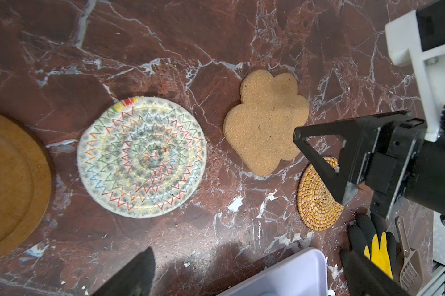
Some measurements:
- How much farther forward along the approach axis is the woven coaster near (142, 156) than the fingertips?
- 10.6 cm
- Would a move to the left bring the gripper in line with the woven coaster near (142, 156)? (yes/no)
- yes
